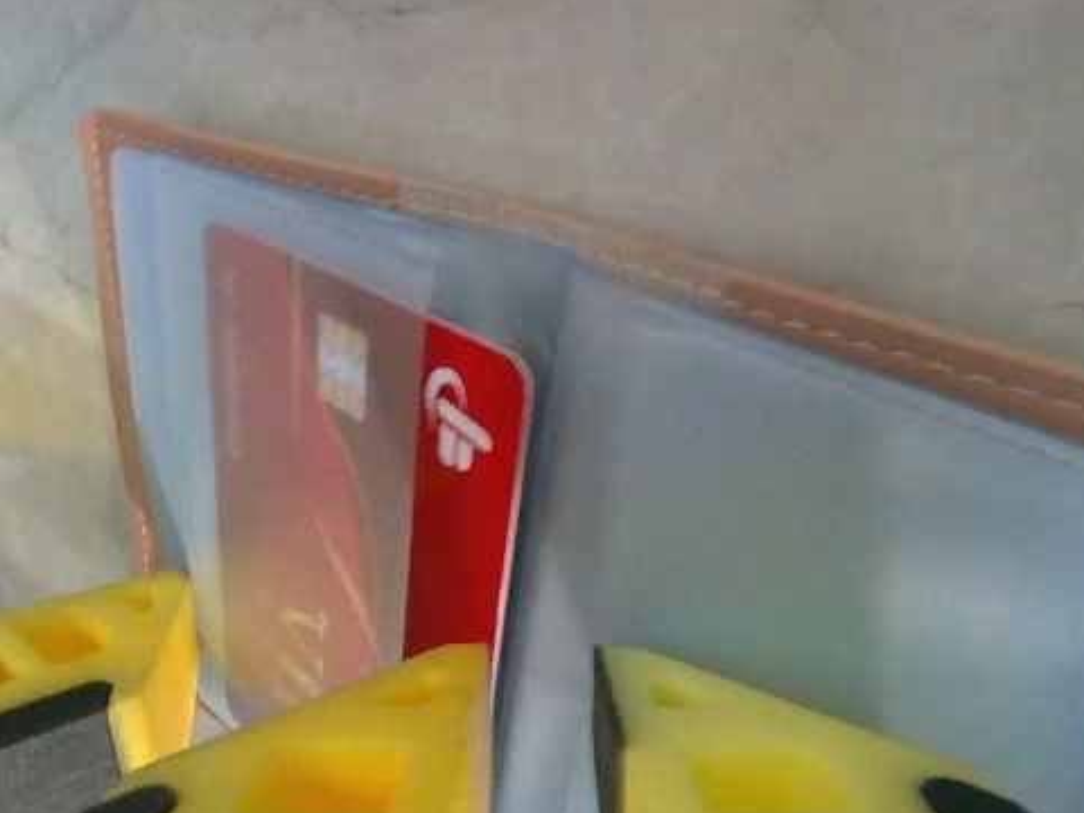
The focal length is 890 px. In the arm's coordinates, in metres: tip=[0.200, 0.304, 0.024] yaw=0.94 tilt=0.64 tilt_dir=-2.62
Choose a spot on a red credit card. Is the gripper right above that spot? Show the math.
Red credit card: at (371, 423)
Where the gripper would land: (561, 676)
Gap right in the image ≈ -0.022 m
Gap up in the image ≈ 0.026 m
Image right, in the arm's axes = (cos(yaw), sin(yaw)) = (cos(0.94), sin(0.94)) = (0.590, 0.808)
Image up, in the arm's axes = (-sin(yaw), cos(yaw)) = (-0.808, 0.590)
Move = gap right · image right + gap up · image up = -0.022 · (0.590, 0.808) + 0.026 · (-0.808, 0.590) = (-0.034, -0.002) m
Goal = tip + move = (0.200, 0.304) + (-0.034, -0.002) = (0.166, 0.302) m
Length of the move = √((-0.034)² + (-0.002)²) = 0.034 m
Lined up (within 0.02 m)? 0.034 ≥ 0.02, so no
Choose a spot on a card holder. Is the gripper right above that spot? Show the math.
Card holder: at (983, 552)
Where the gripper would land: (561, 676)
Gap right in the image ≈ 0.039 m
Gap up in the image ≈ 0.025 m
Image right, in the arm's axes = (cos(yaw), sin(yaw)) = (cos(0.94), sin(0.94)) = (0.590, 0.808)
Image up, in the arm's axes = (-sin(yaw), cos(yaw)) = (-0.808, 0.590)
Move = gap right · image right + gap up · image up = 0.039 · (0.590, 0.808) + 0.025 · (-0.808, 0.590) = (0.003, 0.046) m
Goal = tip + move = (0.200, 0.304) + (0.003, 0.046) = (0.203, 0.350) m
Length of the move = √(0.003² + 0.046²) = 0.046 m
Lined up (within 0.02 m)? 0.046 ≥ 0.02, so no
